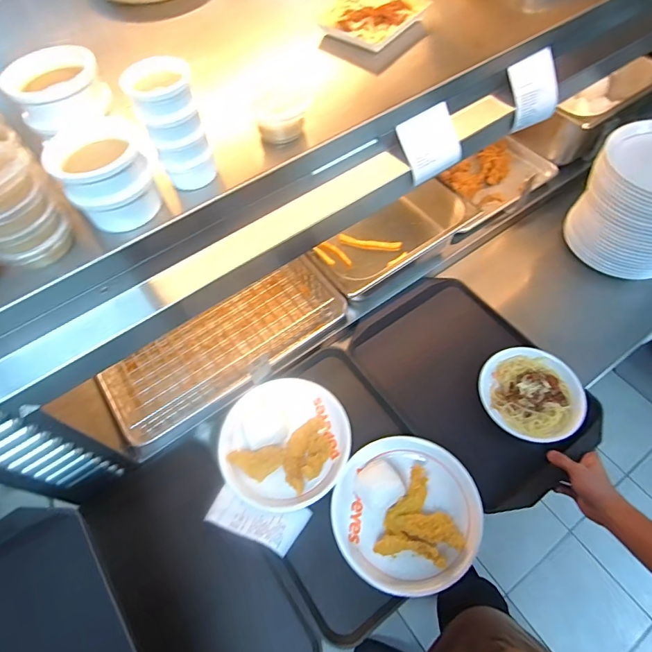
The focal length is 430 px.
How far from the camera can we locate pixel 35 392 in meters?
0.429

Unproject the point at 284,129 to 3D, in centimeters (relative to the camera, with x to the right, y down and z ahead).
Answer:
(-4.6, -21.7, 47.0)

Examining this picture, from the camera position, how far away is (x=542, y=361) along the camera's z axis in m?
0.761

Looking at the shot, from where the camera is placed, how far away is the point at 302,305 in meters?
0.839

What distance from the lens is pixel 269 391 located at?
0.746 metres

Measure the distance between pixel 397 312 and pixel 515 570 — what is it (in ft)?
3.263

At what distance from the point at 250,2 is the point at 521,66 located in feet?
1.347

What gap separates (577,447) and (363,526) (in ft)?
1.214

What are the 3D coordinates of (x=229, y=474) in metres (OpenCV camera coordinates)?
(-0.157, 0.242, 0.696)

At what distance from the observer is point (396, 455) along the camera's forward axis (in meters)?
0.700

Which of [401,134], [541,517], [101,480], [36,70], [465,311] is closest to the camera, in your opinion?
[36,70]

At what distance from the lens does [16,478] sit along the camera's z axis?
0.541m

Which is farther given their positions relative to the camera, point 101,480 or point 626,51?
point 626,51

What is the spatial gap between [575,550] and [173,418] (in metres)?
1.325

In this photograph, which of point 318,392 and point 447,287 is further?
point 447,287

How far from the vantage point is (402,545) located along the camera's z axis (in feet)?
2.013

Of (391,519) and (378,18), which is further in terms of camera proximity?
(391,519)

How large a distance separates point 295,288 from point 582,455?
57.4 cm

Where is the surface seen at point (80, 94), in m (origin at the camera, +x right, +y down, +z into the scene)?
(-0.231, -0.218, 0.401)

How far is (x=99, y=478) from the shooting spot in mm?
678

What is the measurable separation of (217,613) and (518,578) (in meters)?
1.055

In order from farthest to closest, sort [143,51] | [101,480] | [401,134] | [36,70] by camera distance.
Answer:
[101,480] → [143,51] → [401,134] → [36,70]

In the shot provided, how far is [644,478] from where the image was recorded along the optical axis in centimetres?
142.5
